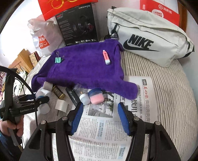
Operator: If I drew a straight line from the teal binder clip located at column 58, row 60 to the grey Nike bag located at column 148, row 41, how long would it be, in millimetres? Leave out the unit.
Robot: 385
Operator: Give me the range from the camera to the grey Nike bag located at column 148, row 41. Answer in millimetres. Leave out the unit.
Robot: 189
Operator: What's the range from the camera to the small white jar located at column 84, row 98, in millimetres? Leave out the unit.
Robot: 179
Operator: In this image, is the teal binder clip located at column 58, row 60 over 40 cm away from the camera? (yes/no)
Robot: No.
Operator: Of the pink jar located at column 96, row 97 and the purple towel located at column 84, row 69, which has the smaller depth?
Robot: pink jar
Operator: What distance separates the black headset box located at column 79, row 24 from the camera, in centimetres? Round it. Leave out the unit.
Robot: 29
